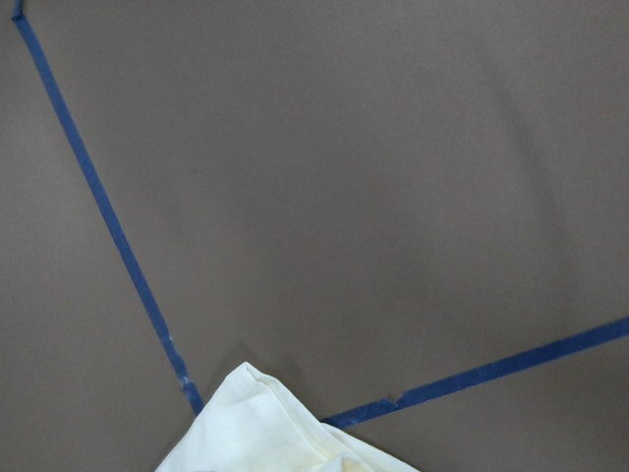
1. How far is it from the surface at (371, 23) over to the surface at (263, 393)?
Looks like 24.0 cm.
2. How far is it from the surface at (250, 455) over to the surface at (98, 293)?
Looks like 15.7 cm.
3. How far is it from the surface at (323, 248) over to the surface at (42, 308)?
Looks like 22.3 cm.
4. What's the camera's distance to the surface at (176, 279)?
Around 31.3 cm.
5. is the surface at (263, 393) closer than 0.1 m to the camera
nope
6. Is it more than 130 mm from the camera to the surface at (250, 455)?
yep
